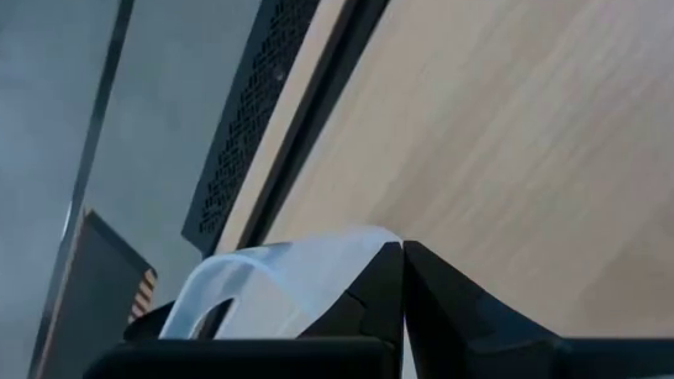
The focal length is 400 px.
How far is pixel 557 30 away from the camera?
140mm

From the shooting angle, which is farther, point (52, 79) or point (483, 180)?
point (52, 79)

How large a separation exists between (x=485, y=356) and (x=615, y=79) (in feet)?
0.424

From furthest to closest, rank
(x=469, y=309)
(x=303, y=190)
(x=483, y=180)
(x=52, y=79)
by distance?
(x=52, y=79), (x=303, y=190), (x=483, y=180), (x=469, y=309)

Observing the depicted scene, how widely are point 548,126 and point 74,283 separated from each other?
2.295m

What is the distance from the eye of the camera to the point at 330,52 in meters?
0.204

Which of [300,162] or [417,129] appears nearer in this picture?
[417,129]

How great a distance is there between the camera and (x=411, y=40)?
167mm

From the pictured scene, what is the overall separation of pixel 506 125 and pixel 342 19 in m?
0.097

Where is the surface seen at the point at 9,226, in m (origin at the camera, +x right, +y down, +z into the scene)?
(-1.696, 0.192, 2.171)

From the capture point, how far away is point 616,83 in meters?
0.133

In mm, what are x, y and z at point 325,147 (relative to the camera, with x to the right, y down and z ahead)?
(-5, -20, 191)

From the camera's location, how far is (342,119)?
0.186 m

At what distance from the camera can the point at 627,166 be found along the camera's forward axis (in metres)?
0.135

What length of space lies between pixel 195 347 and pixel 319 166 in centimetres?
16.0

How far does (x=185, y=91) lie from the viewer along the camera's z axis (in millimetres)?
1442

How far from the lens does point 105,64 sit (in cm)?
164.7

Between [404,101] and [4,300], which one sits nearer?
[404,101]

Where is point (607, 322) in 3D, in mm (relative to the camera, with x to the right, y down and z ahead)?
(105, 52, 147)

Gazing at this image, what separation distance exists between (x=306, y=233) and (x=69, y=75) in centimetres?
198.9

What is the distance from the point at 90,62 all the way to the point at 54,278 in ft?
3.576

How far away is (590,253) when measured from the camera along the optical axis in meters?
0.145

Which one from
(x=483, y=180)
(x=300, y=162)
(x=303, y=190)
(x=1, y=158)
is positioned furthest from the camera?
(x=1, y=158)
